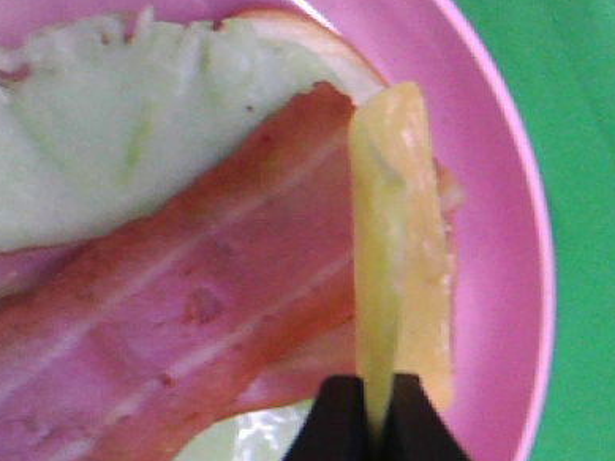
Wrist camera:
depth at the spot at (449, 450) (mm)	92
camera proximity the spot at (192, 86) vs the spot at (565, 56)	spot at (192, 86)
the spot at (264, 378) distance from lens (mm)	175
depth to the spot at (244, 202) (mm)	169
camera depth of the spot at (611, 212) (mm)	239
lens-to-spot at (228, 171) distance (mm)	169
